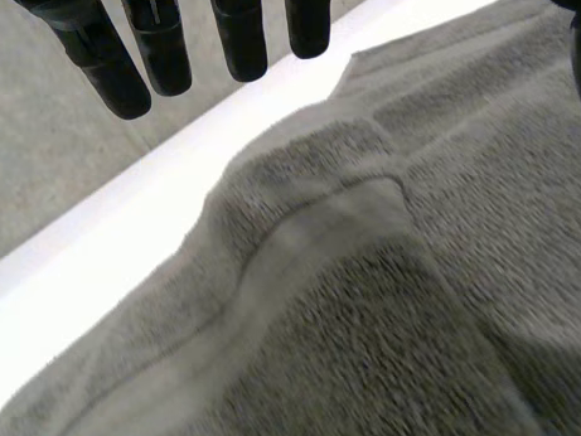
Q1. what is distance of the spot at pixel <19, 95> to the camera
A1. Measured from the camera, the spot at pixel <19, 95> is 60.4 cm away.

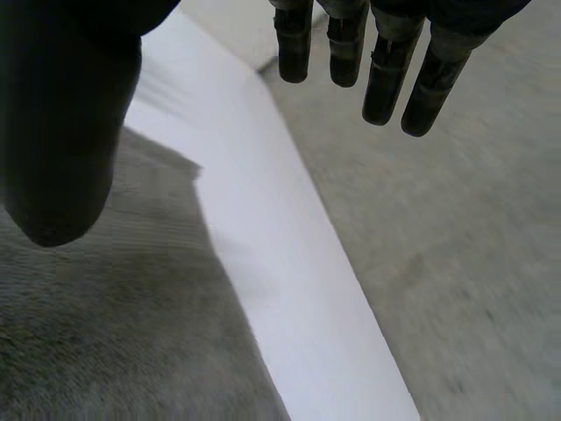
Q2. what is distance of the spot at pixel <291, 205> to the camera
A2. Measured from the camera, the spot at pixel <291, 205> is 57.9 cm away.

